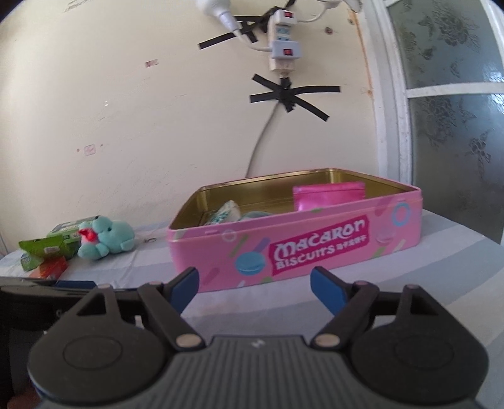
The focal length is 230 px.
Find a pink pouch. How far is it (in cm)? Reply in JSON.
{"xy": [327, 195], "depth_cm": 29.6}
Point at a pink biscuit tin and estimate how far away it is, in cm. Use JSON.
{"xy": [315, 242], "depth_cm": 22.8}
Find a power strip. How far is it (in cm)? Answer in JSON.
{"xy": [283, 41], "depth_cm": 38.9}
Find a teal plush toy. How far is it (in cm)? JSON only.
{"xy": [105, 237], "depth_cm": 32.7}
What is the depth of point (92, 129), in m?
0.43
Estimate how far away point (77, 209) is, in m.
0.48
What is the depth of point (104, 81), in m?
0.40
